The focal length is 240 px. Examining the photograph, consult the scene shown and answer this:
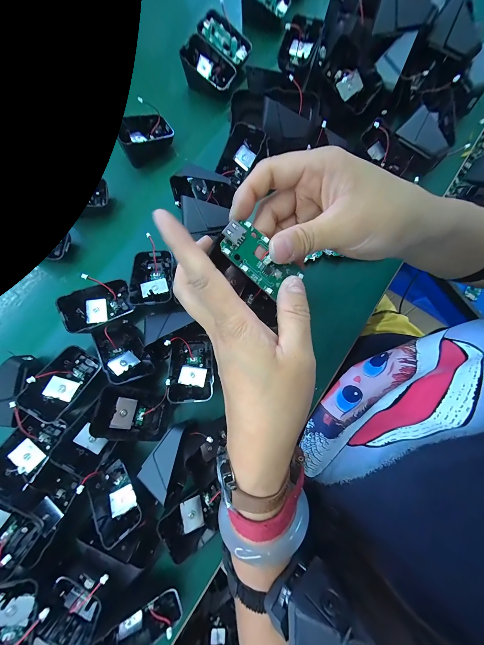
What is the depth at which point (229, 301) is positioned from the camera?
0.436 ft

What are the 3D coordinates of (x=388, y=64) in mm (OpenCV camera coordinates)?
(172, -304, 277)

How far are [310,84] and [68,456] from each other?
1.550ft

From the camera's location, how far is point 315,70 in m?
0.27

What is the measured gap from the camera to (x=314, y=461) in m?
0.23

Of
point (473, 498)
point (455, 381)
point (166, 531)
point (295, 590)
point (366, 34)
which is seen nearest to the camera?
point (473, 498)

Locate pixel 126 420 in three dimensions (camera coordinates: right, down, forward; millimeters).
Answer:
(-113, 96, 232)

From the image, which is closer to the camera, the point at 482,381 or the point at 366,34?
the point at 482,381

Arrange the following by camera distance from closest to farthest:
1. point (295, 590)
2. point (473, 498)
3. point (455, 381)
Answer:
point (473, 498)
point (295, 590)
point (455, 381)

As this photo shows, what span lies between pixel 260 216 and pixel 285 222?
2.3 centimetres

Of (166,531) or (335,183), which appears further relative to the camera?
(166,531)

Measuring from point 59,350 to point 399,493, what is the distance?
0.34 metres

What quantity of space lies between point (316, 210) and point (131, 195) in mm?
268

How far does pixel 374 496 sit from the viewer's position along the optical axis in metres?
0.15

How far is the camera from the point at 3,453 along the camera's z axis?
228mm

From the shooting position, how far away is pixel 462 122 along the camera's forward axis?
0.35 metres

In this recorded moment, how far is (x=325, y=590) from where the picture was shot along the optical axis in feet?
0.46

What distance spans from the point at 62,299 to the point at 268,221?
0.22 m

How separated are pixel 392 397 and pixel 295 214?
0.544 feet

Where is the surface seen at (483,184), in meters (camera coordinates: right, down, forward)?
(0.221, -0.126, 0.216)

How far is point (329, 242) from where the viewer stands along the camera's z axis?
150mm

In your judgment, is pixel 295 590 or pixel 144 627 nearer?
pixel 295 590

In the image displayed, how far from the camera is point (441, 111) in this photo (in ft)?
0.99
